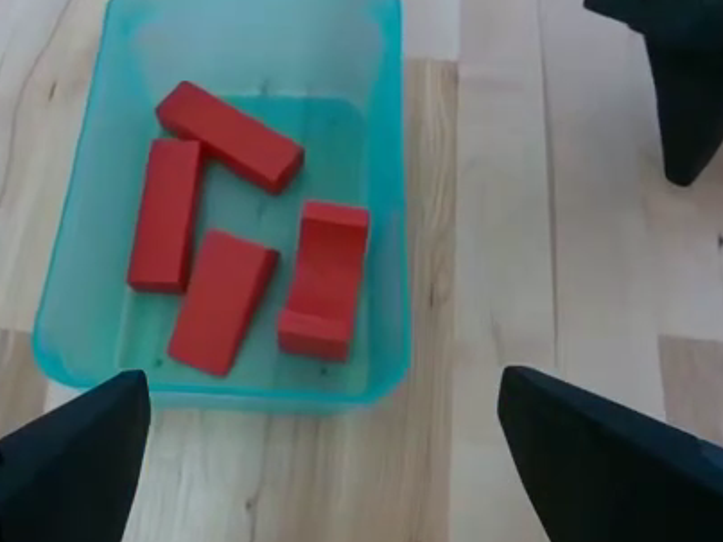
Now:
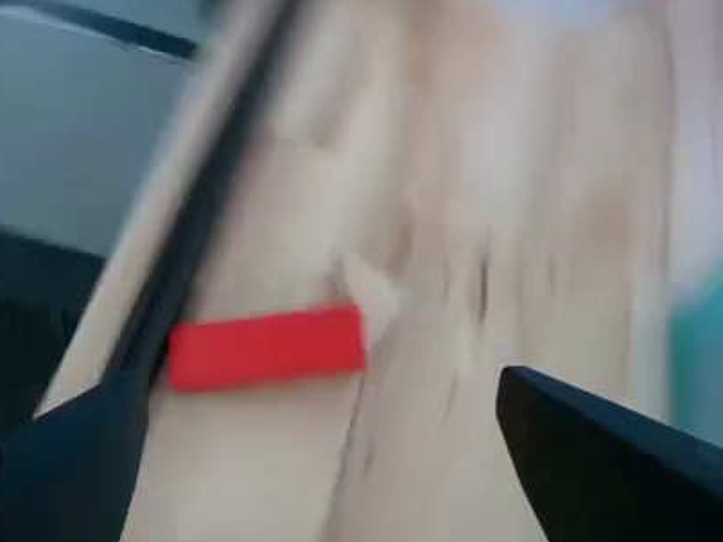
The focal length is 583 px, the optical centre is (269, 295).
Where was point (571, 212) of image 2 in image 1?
[84, 31]
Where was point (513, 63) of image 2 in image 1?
out of view
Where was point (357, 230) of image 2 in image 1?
out of view
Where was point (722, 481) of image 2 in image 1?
on the gripper
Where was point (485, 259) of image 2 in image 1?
out of view
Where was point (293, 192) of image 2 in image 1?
out of view
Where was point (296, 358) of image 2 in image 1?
out of view
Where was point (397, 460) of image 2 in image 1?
out of view
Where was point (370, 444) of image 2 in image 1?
out of view
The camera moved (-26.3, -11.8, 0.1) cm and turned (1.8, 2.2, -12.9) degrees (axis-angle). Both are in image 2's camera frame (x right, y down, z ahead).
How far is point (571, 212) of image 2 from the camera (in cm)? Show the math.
Match in image 1: (84, 31)
Lens distortion: small
Corrected for the turn = (84, 31) rotated by (-1.8, -2.2, 12.9) degrees = (124, 13)
Disparity in x = 124 - 571 = -447 px
Pixels from centre = 124 - 269 = -145 px
Depth = (focal length * move right - pixels from centre * move ahead) / disparity = (583 * (-26.3) - (-145) * 0.1) / (-447) = (-15332.9 - (-14.5)) / (-447) = -15318.4 / (-447) = 34.3 cm
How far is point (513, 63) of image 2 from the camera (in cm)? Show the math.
Match in image 1: out of view, so can't triangulate
Depth by eye: about 38.5 cm
